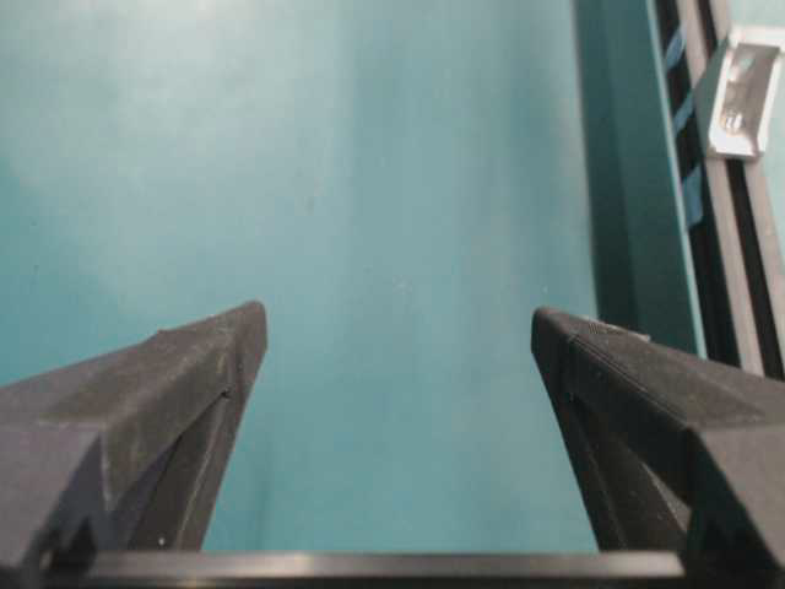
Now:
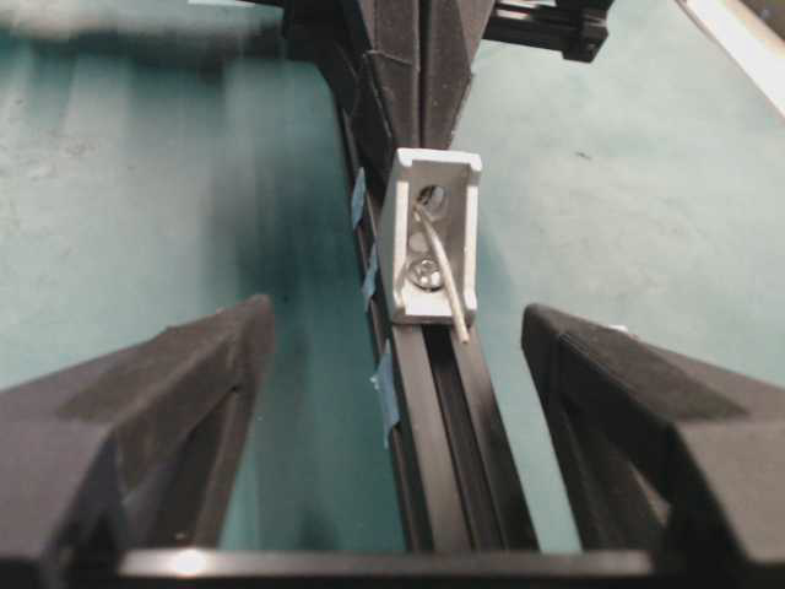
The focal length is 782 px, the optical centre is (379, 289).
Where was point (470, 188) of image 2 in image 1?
[775, 64]
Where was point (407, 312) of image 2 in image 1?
[717, 150]
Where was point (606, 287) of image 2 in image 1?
out of view
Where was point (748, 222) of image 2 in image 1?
out of view
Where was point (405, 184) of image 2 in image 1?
[729, 60]
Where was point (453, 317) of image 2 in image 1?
[750, 156]
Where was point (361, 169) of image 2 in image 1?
[680, 30]
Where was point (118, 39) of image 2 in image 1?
out of view
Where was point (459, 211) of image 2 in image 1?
[761, 79]
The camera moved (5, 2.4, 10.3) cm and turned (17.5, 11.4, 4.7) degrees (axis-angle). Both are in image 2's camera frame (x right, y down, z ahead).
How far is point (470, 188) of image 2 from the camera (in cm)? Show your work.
Match in image 1: (775, 64)
Lens distortion: small
Corrected for the turn = (775, 64) rotated by (-17.5, -11.4, -4.7) degrees = (575, 294)
Parallax in y = 294 − 188 = 106 px
Pixels from centre = 294 − 289 = 5 px
Depth = (focal length × move down − pixels from centre × move ahead) / parallax = (782 × 2.4 − 5 × 10.3) / 106 = (1876.8 − 51.5) / 106 = 1825.3 / 106 = 17.2 cm
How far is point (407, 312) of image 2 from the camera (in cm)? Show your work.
Match in image 1: (717, 150)
Lens distortion: small
Corrected for the turn = (717, 150) rotated by (-17.5, -11.4, -4.7) degrees = (540, 373)
Parallax in x = 540 − 407 = 133 px
Pixels from centre = 540 − 379 = 161 px
Depth = (focal length × move right − pixels from centre × move ahead) / parallax = (782 × 5 − 161 × 10.3) / 133 = (3910 − 1658.3) / 133 = 2251.7 / 133 = 16.9 cm
